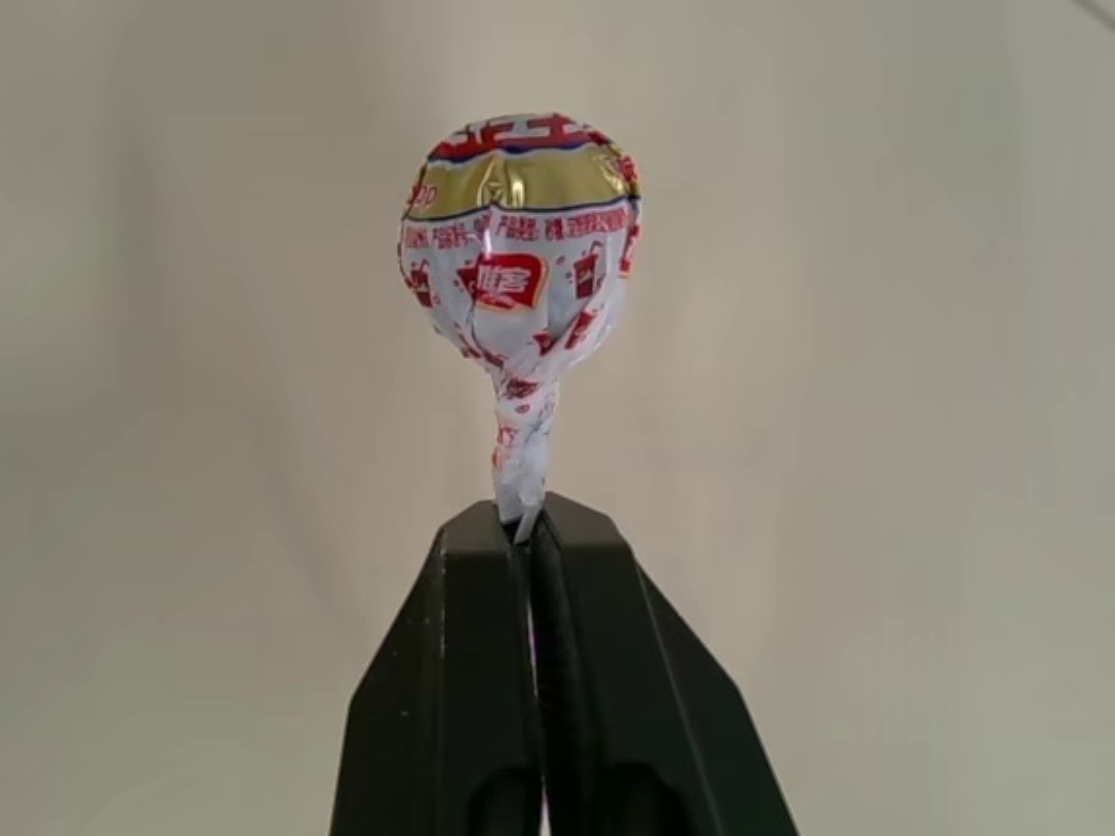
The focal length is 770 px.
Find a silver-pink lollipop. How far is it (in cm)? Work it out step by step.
Pixel: (523, 209)
Opposite edges: (404, 280), (598, 345)
Size in the image = sqrt((598 - 404)**2 + (345 - 280)**2) = 205 px
Actual size ~ 2.3 cm
Distance from the camera = focal length * actual size / size in the image = 770 * 2.3 / 205 = 8.6 cm
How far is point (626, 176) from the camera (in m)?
0.087
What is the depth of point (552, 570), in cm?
7.9
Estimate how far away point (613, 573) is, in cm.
7.4
